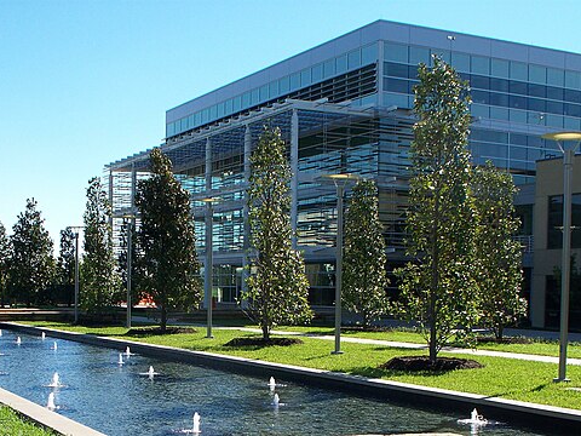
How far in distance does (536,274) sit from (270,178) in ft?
62.2

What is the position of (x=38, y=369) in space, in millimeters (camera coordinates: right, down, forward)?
(-7063, 4255, 22274)

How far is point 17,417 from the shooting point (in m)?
12.0

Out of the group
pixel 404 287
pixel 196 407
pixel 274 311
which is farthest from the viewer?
pixel 274 311

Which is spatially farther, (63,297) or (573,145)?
(63,297)

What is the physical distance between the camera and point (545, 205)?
4036 cm

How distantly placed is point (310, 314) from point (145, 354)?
229 inches

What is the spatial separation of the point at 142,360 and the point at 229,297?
1579 inches

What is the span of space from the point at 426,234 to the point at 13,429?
39.0ft

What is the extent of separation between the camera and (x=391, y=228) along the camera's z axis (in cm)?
4957

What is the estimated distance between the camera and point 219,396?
17.0m

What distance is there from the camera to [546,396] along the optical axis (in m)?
14.6

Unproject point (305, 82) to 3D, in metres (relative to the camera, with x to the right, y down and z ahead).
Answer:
(1.07, -9.49, 55.16)

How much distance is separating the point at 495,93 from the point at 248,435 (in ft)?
144

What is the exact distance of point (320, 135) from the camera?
52.6 meters

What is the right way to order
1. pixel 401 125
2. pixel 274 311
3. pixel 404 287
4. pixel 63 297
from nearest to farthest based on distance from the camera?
pixel 404 287, pixel 274 311, pixel 401 125, pixel 63 297

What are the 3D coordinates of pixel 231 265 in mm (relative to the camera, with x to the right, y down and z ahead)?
(-4803, 3918, 64546)

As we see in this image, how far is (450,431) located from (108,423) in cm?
595

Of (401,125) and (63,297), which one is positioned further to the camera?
(63,297)

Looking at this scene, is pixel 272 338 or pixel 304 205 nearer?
pixel 272 338

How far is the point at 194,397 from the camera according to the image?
16.8m

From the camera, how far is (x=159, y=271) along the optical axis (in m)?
34.1

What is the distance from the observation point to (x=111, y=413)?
1495 centimetres
